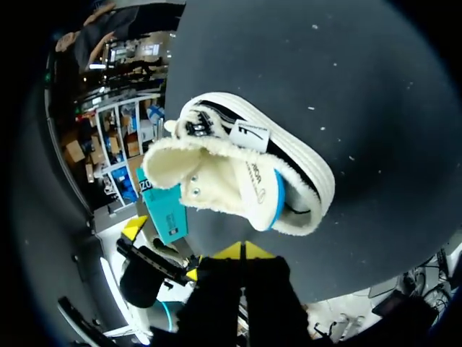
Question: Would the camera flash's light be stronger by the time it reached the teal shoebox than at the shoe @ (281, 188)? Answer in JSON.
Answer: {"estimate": "no"}

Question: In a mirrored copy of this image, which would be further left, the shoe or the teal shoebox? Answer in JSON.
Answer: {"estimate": "the shoe"}

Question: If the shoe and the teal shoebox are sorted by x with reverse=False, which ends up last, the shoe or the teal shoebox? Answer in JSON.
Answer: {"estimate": "the shoe"}

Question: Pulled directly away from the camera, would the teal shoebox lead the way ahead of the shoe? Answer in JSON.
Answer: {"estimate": "yes"}

